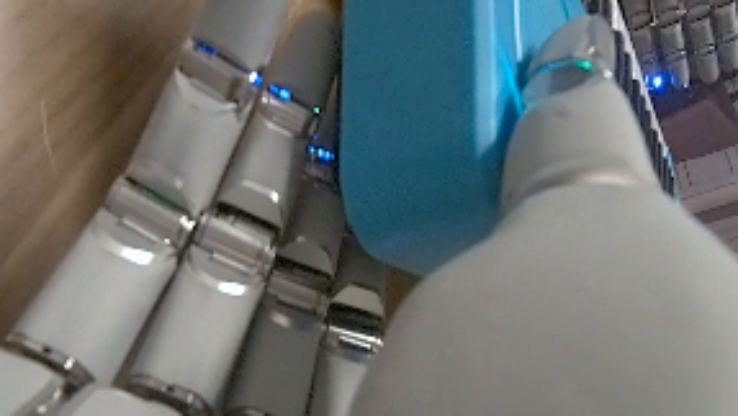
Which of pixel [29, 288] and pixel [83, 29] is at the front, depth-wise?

pixel [29, 288]

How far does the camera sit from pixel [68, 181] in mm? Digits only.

175

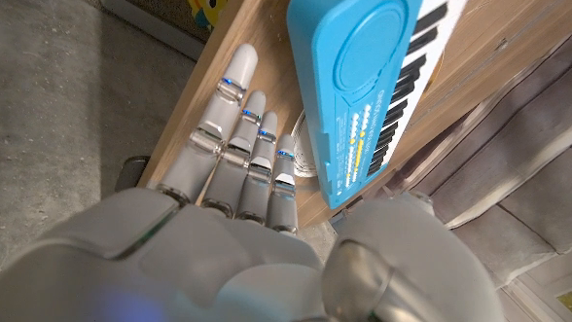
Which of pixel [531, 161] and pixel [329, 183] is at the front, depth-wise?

pixel [329, 183]

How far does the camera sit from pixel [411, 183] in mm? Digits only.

734

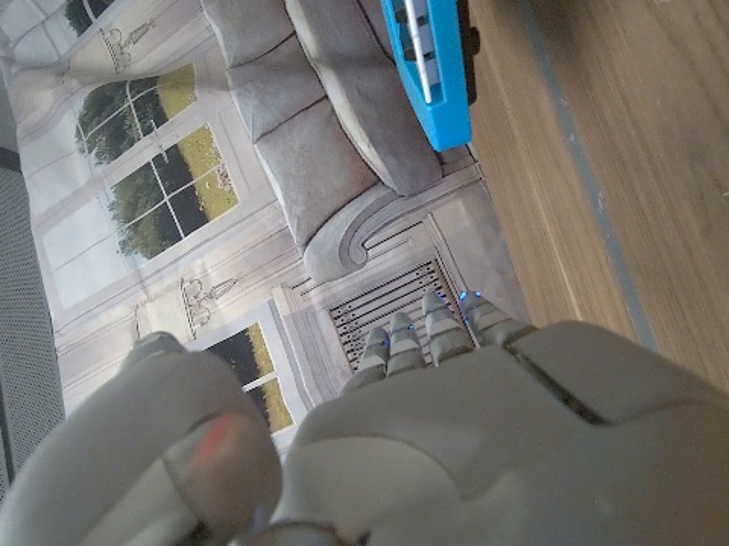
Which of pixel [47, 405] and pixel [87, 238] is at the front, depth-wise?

pixel [87, 238]

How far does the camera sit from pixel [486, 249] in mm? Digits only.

538

